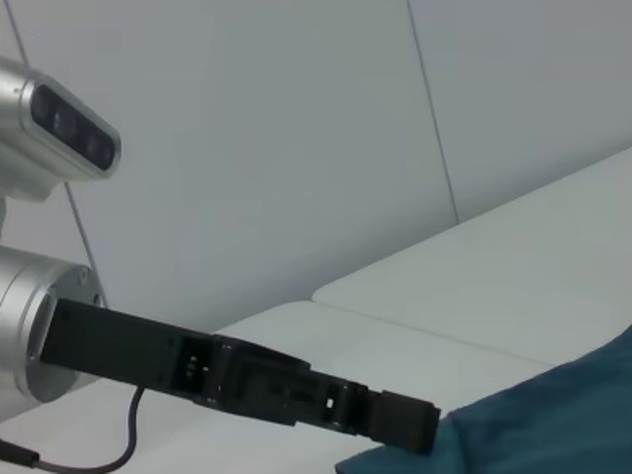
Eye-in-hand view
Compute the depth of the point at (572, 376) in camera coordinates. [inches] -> 23.9 inches.
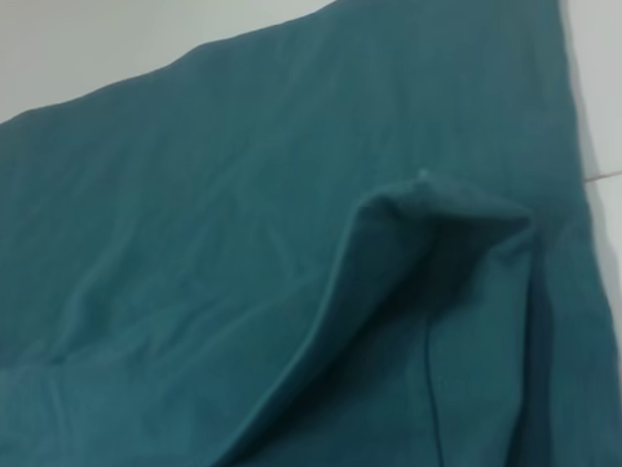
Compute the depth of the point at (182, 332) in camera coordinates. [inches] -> 14.2 inches.
